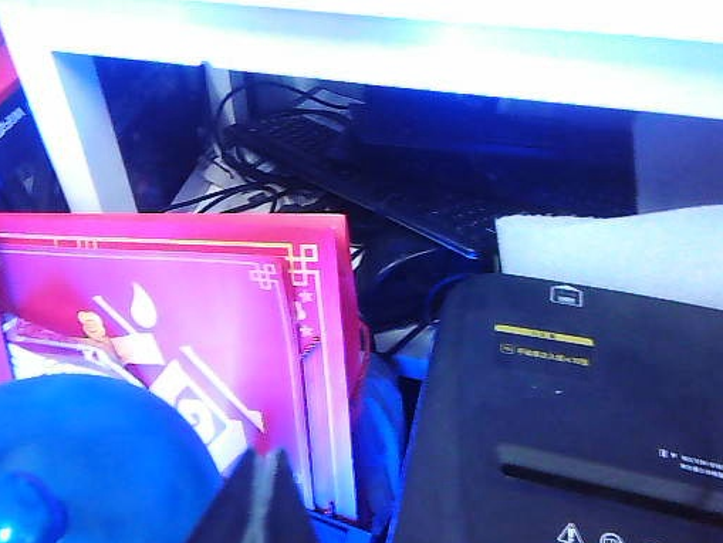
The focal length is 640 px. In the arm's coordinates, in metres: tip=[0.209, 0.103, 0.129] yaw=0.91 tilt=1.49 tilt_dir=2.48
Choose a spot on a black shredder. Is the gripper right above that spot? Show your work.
Black shredder: pixel (600, 418)
Where the gripper would land: below the image
Offset right in the image ≈ 0.168 m
Offset up in the image ≈ 0.196 m
Image right, in the arm's axes = (cos(yaw), sin(yaw)) = (cos(0.91), sin(0.91)) = (0.614, 0.790)
Image up, in the arm's axes = (-sin(yaw), cos(yaw)) = (-0.790, 0.614)
Move = offset right × image right + offset up × image up = 0.168 × (0.614, 0.790) + 0.196 × (-0.790, 0.614) = (-0.052, 0.253) m
Target = tip + move = (0.209, 0.103) + (-0.052, 0.253) = (0.157, 0.356) m
Length of the move = √((-0.052)² + 0.253²) = 0.258 m
Lined up (within 0.02 m)? 0.258 ≥ 0.02, so no
